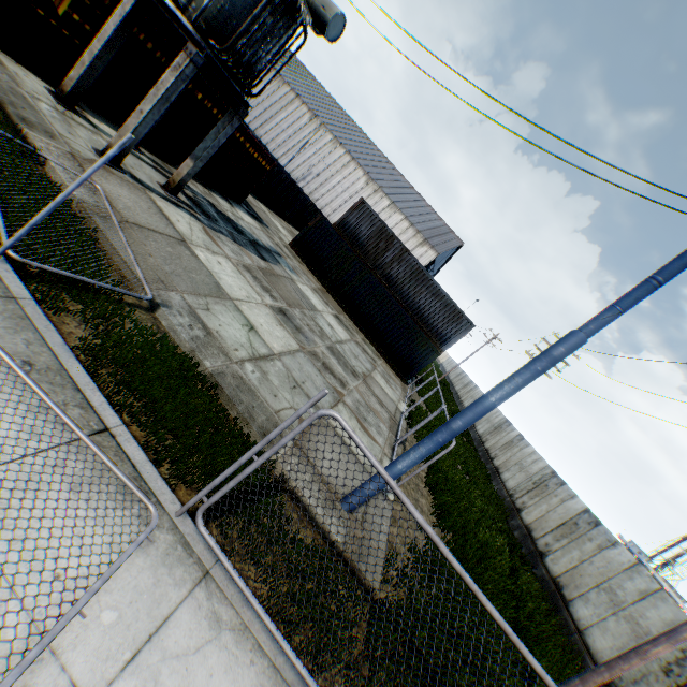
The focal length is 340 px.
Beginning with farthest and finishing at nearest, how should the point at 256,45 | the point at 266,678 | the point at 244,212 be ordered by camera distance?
the point at 244,212 → the point at 256,45 → the point at 266,678

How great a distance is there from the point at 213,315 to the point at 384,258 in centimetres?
1881

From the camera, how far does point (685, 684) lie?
337 inches

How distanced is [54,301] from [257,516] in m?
4.01

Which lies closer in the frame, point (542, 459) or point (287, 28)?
point (287, 28)

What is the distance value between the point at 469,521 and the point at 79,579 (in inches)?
467

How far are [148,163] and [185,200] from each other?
58.7 inches

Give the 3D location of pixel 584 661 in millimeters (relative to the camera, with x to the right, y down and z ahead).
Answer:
(7334, 9685, 10453)

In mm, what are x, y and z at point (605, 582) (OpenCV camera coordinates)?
(9228, 8398, 12078)

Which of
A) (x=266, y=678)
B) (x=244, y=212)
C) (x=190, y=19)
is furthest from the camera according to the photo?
(x=244, y=212)

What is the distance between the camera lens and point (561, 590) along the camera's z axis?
13.0 metres

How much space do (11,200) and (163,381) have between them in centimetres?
350

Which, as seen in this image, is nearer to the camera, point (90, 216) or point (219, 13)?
point (90, 216)

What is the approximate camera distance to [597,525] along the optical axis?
1432 cm

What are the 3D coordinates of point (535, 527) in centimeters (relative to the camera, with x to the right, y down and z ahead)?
(932, 895, 1670)

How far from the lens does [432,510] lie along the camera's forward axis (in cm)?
1082

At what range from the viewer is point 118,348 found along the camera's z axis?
15.2 ft

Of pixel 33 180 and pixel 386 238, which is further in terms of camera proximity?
pixel 386 238

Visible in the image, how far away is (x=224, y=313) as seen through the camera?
8.14m

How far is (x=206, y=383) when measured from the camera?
5871mm

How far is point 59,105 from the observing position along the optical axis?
877 cm

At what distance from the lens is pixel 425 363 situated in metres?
21.8

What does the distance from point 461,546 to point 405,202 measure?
5053 cm
